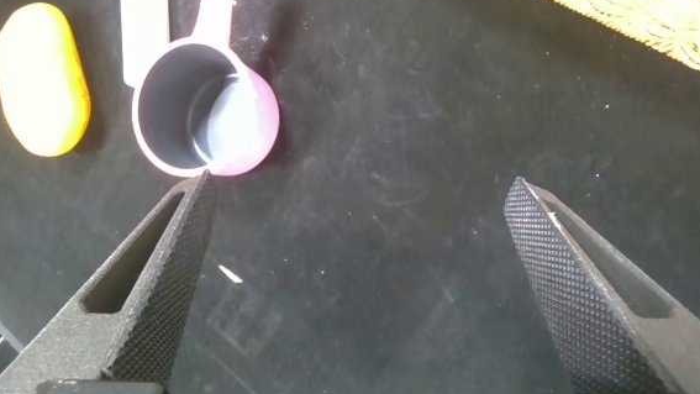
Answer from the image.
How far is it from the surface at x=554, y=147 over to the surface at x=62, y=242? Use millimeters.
402

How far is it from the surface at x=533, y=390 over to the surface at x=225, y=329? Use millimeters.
220

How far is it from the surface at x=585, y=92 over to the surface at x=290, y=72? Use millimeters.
190

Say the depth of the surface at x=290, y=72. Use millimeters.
291

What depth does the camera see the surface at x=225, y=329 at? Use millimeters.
306

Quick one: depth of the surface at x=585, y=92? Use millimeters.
245

